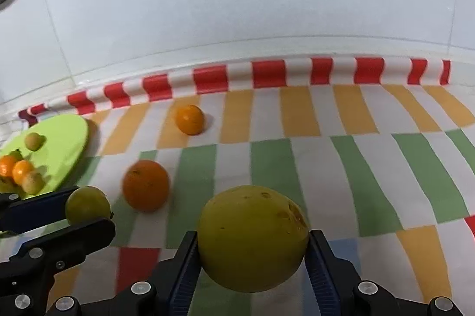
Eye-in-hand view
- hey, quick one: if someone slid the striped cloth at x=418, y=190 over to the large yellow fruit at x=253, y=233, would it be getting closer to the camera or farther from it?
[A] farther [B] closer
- B
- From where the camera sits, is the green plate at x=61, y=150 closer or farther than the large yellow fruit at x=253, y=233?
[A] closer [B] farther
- B
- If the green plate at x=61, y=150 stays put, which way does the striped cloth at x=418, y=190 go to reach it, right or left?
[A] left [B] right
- A
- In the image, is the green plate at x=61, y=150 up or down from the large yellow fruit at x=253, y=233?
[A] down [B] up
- B
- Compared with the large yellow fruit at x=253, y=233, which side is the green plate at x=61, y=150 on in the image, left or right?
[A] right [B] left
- B
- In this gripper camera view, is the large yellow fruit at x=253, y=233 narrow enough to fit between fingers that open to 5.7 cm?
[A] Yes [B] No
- A
